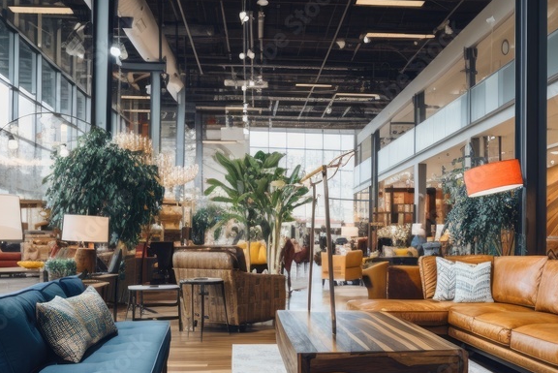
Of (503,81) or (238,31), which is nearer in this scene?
(503,81)

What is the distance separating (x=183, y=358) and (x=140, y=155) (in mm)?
3467

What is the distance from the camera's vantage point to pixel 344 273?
36.5ft

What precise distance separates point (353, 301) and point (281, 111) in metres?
18.9

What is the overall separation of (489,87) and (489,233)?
6790 mm

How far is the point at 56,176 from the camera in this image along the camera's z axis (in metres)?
7.24

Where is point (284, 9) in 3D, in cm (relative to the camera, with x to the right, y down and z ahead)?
(15, -383, 1355)

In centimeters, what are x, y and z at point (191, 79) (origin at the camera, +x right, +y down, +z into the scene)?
(-270, -332, 1978)

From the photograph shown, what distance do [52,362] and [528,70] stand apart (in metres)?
5.27

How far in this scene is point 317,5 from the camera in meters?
13.0

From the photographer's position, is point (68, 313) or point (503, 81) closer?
point (68, 313)

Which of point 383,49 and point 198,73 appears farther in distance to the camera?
point 198,73

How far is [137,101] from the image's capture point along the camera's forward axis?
19.2m

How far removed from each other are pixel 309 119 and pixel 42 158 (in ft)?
43.1

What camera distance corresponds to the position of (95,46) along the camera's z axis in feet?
25.3

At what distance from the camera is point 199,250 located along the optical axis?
6.90 meters

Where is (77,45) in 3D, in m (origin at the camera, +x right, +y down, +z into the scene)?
(-3.63, -2.56, 11.75)

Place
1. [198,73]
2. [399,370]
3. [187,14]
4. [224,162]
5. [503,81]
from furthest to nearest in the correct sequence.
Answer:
[198,73]
[187,14]
[503,81]
[224,162]
[399,370]

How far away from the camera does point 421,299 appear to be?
5531mm

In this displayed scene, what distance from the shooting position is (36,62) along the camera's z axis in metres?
14.0

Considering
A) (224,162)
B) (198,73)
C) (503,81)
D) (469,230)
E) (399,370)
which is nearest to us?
(399,370)

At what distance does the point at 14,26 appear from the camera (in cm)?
1283

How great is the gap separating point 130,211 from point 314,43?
30.9 feet
